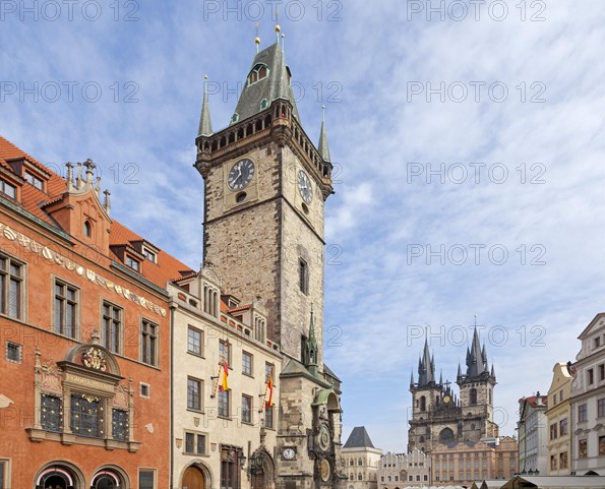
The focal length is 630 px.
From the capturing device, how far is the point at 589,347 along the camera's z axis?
1599 inches

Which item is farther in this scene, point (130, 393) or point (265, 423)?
point (265, 423)

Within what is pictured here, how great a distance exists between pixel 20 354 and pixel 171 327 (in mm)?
8857

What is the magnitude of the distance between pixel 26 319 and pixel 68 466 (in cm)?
511

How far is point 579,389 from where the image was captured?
4183 centimetres

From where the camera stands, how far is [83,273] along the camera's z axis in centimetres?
2266

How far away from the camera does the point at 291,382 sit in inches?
1462

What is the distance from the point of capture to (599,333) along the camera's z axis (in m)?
39.4

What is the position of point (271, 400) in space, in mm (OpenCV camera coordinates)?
(-1731, 8821, 35689)

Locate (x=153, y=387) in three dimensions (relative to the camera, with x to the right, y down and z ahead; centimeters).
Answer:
(-610, 585, 2569)

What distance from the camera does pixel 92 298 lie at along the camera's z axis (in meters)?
22.9

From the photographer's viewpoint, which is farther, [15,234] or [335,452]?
[335,452]

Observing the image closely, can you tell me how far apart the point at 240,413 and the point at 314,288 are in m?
14.0

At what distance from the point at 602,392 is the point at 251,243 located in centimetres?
2349

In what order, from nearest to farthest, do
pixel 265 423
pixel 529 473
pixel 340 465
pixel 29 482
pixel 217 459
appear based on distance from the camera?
pixel 29 482 → pixel 217 459 → pixel 265 423 → pixel 340 465 → pixel 529 473

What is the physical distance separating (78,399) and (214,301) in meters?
11.0

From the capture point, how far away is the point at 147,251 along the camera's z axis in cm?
3046

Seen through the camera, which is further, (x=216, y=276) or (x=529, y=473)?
(x=529, y=473)

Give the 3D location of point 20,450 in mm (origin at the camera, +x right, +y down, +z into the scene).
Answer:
(-8377, 6139, 18725)

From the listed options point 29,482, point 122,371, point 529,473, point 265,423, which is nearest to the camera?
point 29,482

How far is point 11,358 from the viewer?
18991mm

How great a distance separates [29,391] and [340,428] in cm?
2874

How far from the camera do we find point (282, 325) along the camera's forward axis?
3800 centimetres
